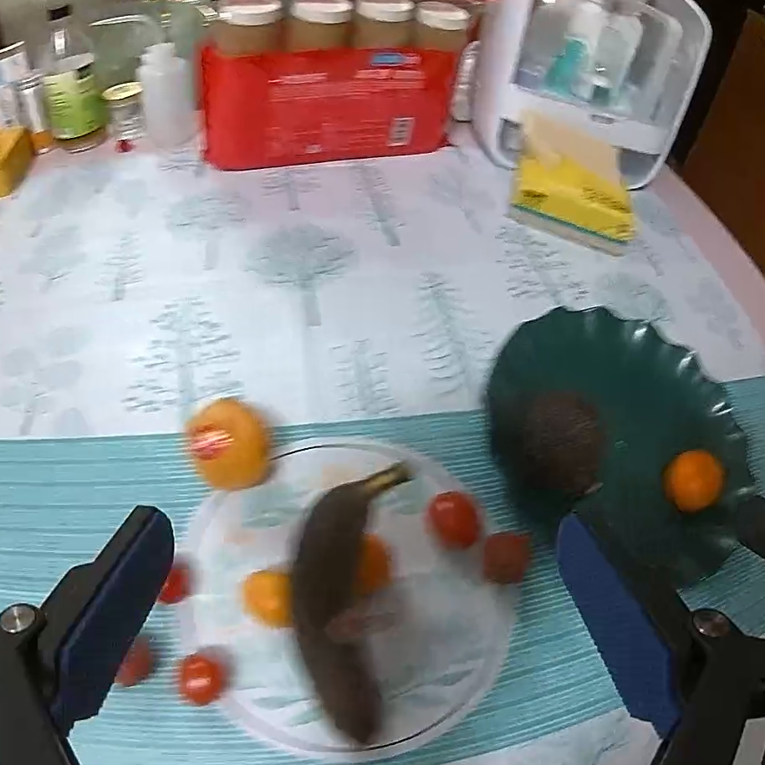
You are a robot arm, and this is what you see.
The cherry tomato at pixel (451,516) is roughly 3.1 cm across.
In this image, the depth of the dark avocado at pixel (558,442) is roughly 29.4 cm.
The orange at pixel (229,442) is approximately 5.2 cm in width.
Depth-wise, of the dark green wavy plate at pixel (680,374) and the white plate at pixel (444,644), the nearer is the white plate.
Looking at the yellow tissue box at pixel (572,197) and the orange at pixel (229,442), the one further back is the yellow tissue box.
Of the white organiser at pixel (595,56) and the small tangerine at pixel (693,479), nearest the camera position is the small tangerine.
